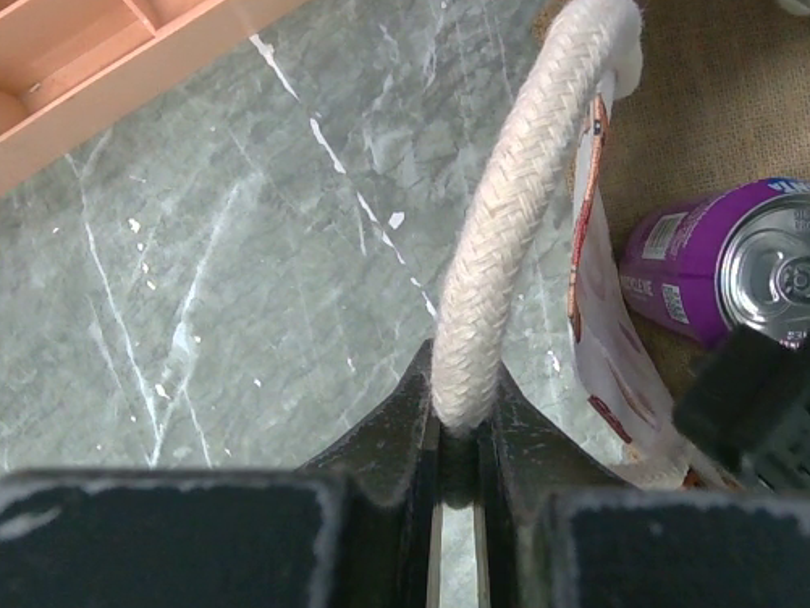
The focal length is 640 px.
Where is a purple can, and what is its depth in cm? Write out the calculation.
Location: (759, 256)
Edge pixels: (702, 343), (784, 178)
Size in pixels = √((784 − 702)² + (343 − 178)²) = 184 px
True size ≈ 5.8 cm
Distance = focal length × true size / size in pixels = 640 × 5.8 / 184 = 20.2 cm
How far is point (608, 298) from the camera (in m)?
0.26
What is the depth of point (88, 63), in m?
0.29
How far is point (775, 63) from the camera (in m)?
0.30
